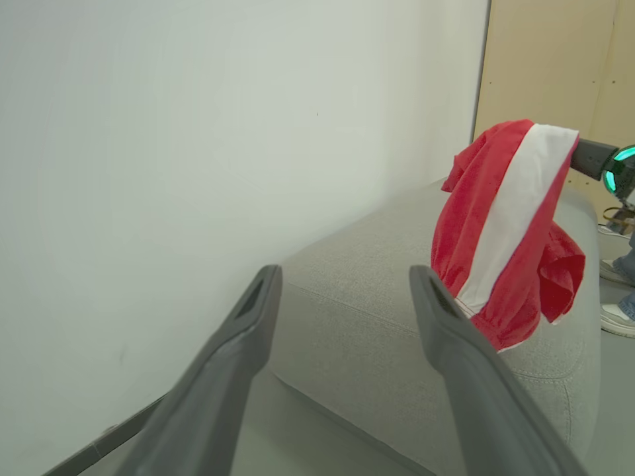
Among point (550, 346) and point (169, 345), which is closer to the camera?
point (550, 346)

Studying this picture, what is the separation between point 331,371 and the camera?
1.780 ft

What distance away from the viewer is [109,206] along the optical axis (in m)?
0.596

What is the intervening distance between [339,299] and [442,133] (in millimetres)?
1242

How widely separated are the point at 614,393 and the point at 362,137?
99.0 centimetres

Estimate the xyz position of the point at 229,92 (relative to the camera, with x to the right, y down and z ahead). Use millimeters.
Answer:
(-181, -302, 695)

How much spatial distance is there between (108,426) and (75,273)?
13.32 inches

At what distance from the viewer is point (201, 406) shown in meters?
0.062

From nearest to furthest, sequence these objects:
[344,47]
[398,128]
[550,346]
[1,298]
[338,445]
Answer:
[550,346] → [1,298] → [338,445] → [344,47] → [398,128]

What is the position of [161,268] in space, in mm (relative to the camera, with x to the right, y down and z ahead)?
(-317, 64, 684)

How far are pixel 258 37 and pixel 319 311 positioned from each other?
1.936ft

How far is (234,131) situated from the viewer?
2.381ft

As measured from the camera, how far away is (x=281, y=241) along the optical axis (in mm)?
900

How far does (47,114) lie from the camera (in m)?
0.510

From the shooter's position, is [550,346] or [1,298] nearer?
[550,346]

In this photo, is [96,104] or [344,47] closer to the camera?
[96,104]

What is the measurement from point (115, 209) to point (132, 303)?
189 mm

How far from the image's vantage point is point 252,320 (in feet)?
0.272

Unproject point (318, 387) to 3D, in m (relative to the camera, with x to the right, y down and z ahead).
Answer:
(0.002, 0.276, 0.579)

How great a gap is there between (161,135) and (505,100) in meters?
1.579

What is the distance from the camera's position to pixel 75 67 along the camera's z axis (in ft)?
1.695

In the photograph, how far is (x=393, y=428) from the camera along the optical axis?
0.478 metres

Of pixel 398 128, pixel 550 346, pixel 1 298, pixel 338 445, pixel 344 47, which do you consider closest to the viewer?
pixel 550 346
